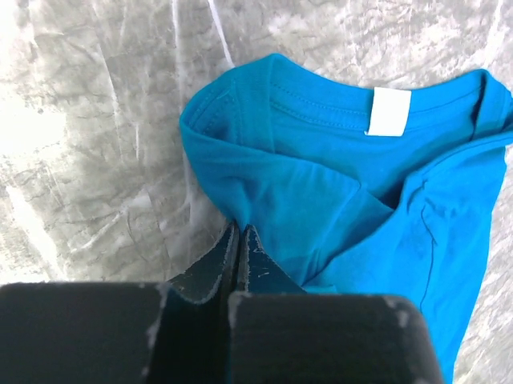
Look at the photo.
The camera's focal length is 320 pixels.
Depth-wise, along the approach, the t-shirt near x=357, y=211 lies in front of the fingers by 1 inch.
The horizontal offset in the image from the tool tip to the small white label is 3 inches to the right.
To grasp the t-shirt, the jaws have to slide right.
